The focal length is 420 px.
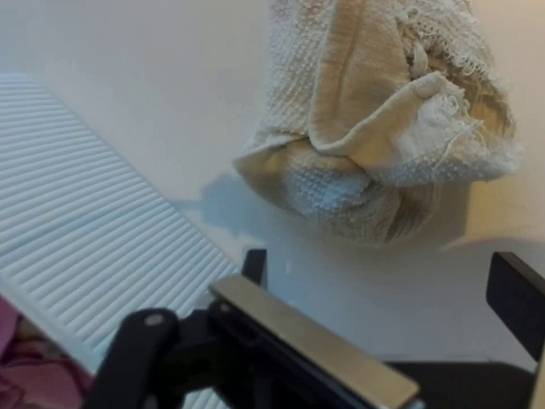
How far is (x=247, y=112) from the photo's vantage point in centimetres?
30.6

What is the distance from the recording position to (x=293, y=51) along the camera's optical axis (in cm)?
20.5

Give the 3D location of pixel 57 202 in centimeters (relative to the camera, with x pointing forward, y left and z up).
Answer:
(28.1, 13.9, 0.1)

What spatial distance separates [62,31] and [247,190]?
0.189 meters

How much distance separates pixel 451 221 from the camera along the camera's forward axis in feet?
0.915

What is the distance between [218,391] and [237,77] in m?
0.234

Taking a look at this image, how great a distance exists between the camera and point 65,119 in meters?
0.350

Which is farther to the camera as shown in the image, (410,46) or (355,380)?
(410,46)

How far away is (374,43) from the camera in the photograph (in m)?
0.191

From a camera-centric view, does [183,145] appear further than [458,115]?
Yes

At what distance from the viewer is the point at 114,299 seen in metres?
0.252

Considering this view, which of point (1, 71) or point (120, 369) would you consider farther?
point (1, 71)

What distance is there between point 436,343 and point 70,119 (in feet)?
1.132

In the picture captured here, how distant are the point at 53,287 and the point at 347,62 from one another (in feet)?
0.636

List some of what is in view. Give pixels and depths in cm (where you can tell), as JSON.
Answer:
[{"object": "basket", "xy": [60, 187], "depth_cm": 29.2}, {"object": "white towel", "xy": [368, 117]}]

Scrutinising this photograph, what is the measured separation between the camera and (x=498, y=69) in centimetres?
23.7

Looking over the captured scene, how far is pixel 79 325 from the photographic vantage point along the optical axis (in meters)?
0.227

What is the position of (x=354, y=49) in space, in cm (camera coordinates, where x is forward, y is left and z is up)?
(19.2, -3.8, 7.2)
